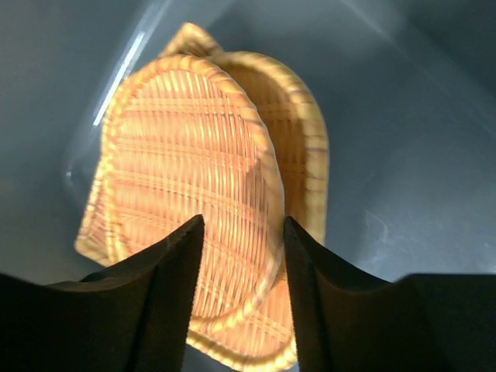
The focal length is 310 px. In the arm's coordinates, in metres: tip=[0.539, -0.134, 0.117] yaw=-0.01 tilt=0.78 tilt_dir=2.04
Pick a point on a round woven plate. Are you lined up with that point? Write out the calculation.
Round woven plate: pixel (188, 150)
Going straight down, the gripper lands at: (260, 212)
Error right in the picture: about -0.059 m
Error up in the picture: about 0.030 m
Picture right, in the arm's axes = (cos(yaw), sin(yaw)) = (cos(-0.01), sin(-0.01)) = (1.000, -0.010)
Picture up, in the arm's axes = (-sin(yaw), cos(yaw)) = (0.010, 1.000)
Move = error right * picture right + error up * picture up = -0.059 * (1.000, -0.010) + 0.030 * (0.010, 1.000) = (-0.059, 0.031) m
Target = tip + move = (0.539, -0.134) + (-0.059, 0.031) = (0.480, -0.103) m
Length of the move = sqrt((-0.059)^2 + 0.031^2) = 0.067 m
Lined up (within 0.02 m)? 0.067 >= 0.02, so no
